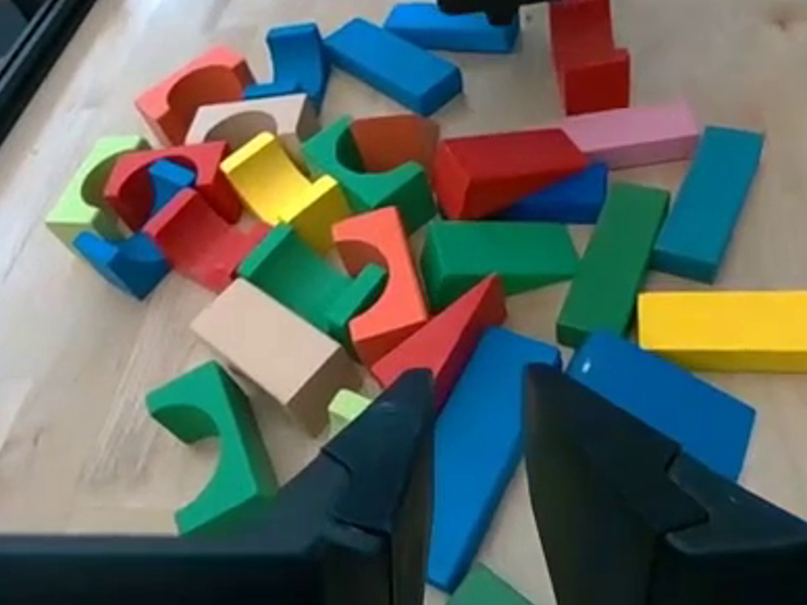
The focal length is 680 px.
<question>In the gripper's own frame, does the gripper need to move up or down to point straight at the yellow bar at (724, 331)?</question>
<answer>In the gripper's frame, pointing straight at the yellow bar at (724, 331) requires the gripper to move down.</answer>
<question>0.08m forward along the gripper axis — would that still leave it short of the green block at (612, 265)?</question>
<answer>Yep.</answer>
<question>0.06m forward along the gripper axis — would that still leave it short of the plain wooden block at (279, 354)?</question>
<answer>Yep.</answer>
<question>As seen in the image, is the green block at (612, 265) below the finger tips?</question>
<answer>Nope.</answer>
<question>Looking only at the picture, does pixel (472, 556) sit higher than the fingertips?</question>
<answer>Nope.</answer>
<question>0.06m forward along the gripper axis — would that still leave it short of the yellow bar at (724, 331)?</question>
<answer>Yep.</answer>
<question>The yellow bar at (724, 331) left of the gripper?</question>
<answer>Nope.</answer>
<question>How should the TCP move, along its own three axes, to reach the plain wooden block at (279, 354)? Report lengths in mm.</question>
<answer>Move the gripper 61mm left, 52mm down and 129mm forward.</answer>
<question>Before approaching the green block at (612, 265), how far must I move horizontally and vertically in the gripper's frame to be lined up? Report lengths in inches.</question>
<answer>To center the green block at (612, 265) on the tool axis, the gripper moves 2.5in right and 0.9in down.</answer>
